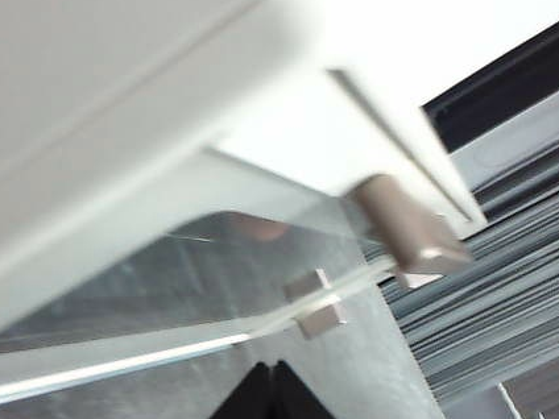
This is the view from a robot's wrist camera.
How much distance lies between the spot at pixel [343, 165] and the spot at pixel [85, 49], point to point in centimeters? Round it. Don't use digits. Answer: six centimetres
What's the distance to the spot at pixel [338, 191] from the camera position in centimeters? Round it. Don't use digits. Answer: sixteen centimetres
From where the camera is, is the spot at pixel [85, 49] the more distant one compared to the spot at pixel [343, 165]? Answer yes or no. Answer: no
